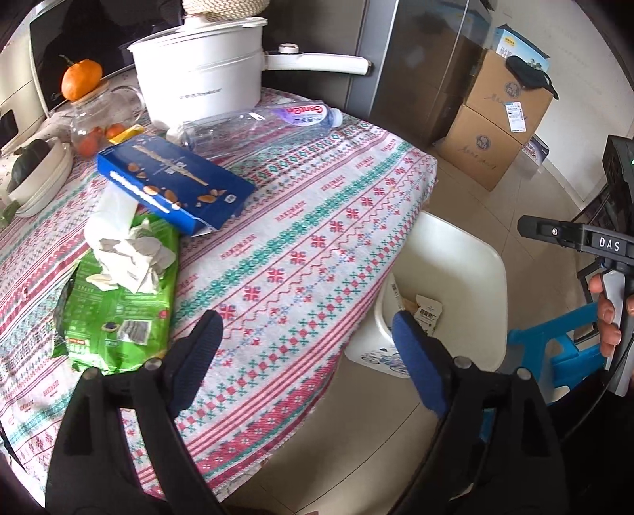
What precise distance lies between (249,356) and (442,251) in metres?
0.369

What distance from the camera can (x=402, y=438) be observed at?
0.379 metres

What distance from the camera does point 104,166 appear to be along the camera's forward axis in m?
0.184

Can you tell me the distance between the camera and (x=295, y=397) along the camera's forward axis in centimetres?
16.9

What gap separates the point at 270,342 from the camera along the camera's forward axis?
188 millimetres

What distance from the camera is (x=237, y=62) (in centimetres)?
26.5

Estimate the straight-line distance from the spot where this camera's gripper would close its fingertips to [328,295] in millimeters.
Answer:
88

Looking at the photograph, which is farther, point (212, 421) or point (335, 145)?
point (335, 145)

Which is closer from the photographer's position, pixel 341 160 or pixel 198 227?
pixel 198 227

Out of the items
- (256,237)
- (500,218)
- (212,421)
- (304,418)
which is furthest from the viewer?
(500,218)

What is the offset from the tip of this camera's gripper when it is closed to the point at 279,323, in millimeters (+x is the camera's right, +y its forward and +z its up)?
(-23, 67, -28)

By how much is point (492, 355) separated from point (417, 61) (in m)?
0.636

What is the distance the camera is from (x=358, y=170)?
313mm

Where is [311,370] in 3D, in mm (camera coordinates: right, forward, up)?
(3, 180, -97)

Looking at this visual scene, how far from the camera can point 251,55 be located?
0.278 metres

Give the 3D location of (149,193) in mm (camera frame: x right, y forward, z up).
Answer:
(-149, 192, 53)

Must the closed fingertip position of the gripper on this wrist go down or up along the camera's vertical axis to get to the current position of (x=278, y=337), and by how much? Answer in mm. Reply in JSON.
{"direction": "down", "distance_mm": 38}

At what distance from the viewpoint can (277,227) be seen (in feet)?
0.825

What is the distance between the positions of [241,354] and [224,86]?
34.9 centimetres

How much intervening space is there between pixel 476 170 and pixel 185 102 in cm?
113.1

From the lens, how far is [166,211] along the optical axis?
199 millimetres

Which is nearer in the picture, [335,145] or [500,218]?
[335,145]

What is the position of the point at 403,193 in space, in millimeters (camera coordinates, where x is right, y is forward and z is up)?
(122, 285, 70)

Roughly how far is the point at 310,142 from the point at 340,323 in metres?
0.265

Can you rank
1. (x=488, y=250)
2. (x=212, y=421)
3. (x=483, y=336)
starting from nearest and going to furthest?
(x=212, y=421)
(x=483, y=336)
(x=488, y=250)

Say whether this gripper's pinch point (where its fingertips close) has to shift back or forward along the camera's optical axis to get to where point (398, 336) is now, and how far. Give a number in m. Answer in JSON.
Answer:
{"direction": "back", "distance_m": 0.030}

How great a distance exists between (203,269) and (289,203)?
120mm
